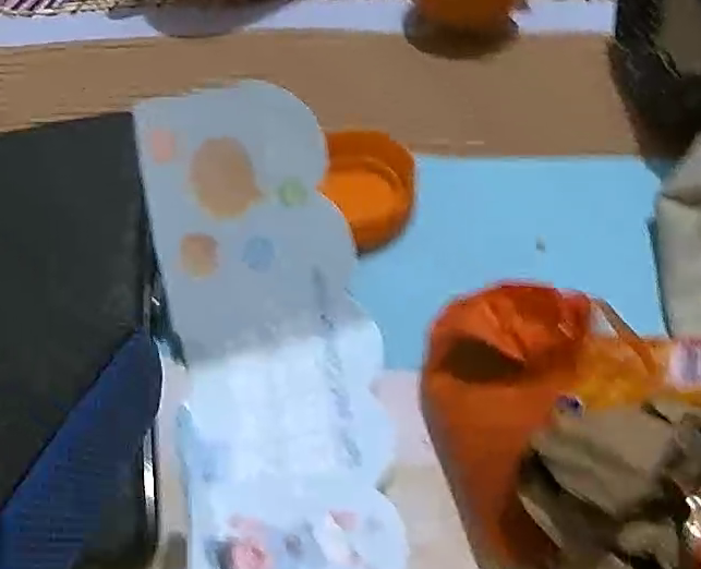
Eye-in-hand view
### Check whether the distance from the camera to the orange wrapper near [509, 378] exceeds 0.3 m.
no

